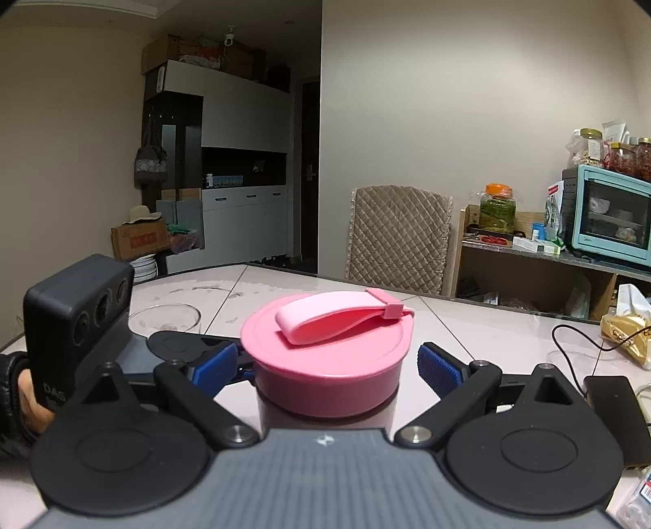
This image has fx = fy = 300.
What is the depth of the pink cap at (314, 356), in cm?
13.4
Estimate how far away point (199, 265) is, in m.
2.314
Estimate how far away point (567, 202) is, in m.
0.769
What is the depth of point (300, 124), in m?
2.994
